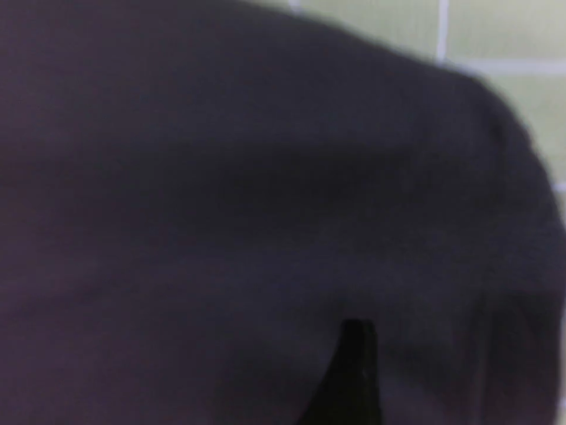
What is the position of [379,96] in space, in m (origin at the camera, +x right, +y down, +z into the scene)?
(0.029, -0.035, 0.160)

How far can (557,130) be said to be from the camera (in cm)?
17.2

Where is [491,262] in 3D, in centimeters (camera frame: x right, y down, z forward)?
(6.9, 1.7, 17.3)

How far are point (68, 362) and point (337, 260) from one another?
9.7cm

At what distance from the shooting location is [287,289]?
0.18 m

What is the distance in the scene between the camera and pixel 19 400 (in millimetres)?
186

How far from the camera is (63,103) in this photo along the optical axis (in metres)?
0.17

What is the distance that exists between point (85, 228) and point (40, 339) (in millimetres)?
41

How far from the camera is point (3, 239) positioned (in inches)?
7.01

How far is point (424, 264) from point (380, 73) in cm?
6.4

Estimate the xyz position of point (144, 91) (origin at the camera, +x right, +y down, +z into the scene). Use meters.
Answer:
(-0.041, -0.036, 0.165)

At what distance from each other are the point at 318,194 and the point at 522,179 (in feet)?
0.21

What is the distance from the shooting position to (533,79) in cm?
17.0

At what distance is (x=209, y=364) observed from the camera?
18.4 centimetres

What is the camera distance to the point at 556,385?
184mm

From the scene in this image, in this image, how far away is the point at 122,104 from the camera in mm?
166

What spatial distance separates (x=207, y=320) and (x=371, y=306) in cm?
5.5

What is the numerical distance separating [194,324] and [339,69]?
0.311 ft
